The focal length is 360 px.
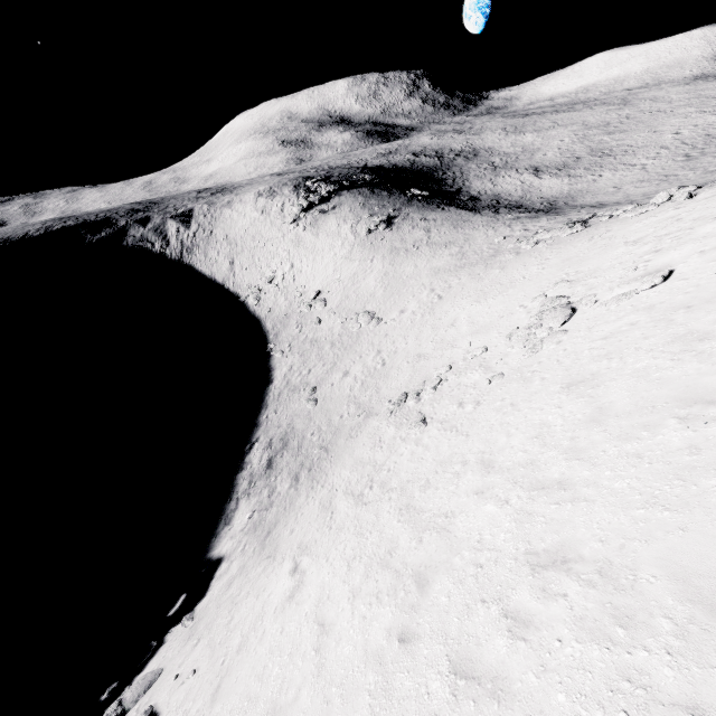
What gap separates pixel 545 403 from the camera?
36.7 ft

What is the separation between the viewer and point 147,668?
1202 centimetres

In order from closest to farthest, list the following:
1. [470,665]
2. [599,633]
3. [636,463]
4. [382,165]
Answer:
[599,633] → [470,665] → [636,463] → [382,165]

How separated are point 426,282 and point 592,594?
104ft

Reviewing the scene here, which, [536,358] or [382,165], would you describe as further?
[382,165]

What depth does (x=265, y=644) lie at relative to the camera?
10.2m

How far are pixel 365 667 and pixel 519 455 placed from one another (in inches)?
243

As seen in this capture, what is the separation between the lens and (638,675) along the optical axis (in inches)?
161

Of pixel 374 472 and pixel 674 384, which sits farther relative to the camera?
pixel 374 472

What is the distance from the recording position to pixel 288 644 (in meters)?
9.61

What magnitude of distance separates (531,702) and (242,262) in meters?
54.8

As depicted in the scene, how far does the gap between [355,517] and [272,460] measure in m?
11.2

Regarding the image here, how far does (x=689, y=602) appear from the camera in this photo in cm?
434

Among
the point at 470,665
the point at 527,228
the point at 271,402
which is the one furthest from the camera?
the point at 527,228

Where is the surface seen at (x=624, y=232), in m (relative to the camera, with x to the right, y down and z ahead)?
(14.17, -6.69, 19.02)

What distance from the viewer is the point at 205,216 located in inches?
2283

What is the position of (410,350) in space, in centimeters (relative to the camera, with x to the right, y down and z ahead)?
(386, -54, 2659)

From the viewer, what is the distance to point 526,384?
13164 millimetres

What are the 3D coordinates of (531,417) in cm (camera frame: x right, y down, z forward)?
(537, 185, 1105)

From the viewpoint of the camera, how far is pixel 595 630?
4805 millimetres

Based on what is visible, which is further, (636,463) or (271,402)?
(271,402)

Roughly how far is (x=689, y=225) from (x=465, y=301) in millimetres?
13661

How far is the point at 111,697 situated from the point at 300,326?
33.5m
